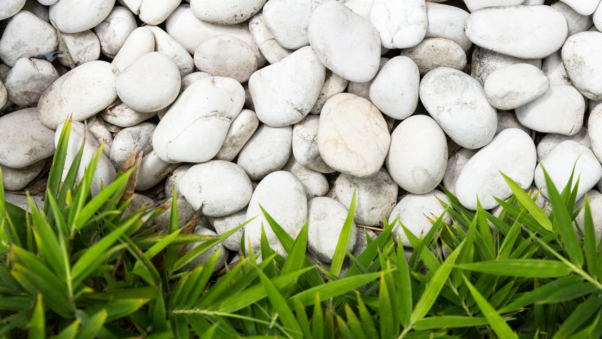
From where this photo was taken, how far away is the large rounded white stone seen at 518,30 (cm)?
41.1 cm
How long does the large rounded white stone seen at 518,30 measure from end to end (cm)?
8.3 cm
